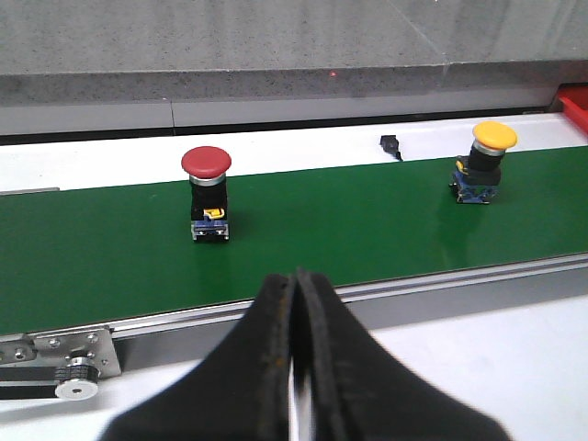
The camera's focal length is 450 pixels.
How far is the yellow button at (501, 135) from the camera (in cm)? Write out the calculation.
Physical size ≈ 3.6 cm
Endpoints: (474, 135), (516, 135)
Apparent size = 516 - 474 = 42 px
Distance = focal length * physical size / apparent size = 450 * 3.6 / 42 = 38.6 cm
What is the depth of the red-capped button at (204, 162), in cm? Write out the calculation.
Physical size ≈ 3.7 cm
Endpoints: (181, 162), (231, 162)
Apparent size = 231 - 181 = 50 px
Distance = focal length * physical size / apparent size = 450 * 3.7 / 50 = 33.3 cm
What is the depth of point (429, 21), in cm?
73.5
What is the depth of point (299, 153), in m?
0.60
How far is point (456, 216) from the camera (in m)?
0.43
